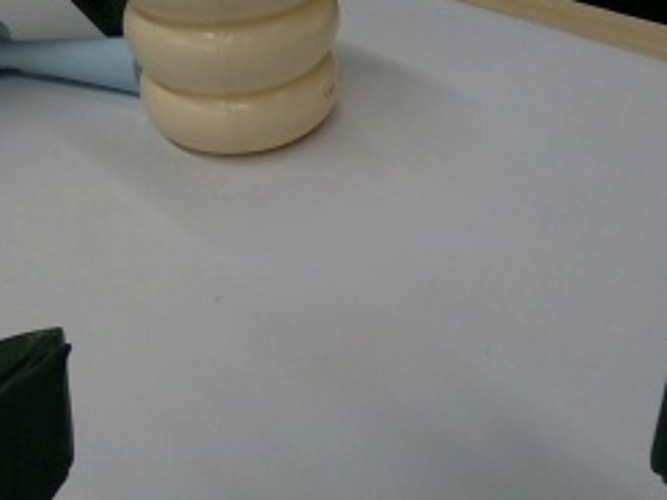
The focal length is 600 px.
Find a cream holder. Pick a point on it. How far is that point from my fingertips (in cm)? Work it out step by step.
Where the fingertips would meet: at (348, 337), depth ~ 11.2 cm
Cream holder: at (231, 34), depth ~ 24.9 cm
Ahead = object depth - fingertip depth = 24.9 - 11.2 = 13.7 cm
Right of the fingertips ~ -3.8 cm
Down from the fingertips ~ -11.8 cm
Straight-line distance = sqrt(ahead**2 + right**2 + down**2) = sqrt(13.7**2 + (-3.8)**2 + (-11.8)**2) = 18.5 cm
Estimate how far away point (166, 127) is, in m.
0.29
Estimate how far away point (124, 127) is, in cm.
32.4
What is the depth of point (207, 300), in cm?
23.6
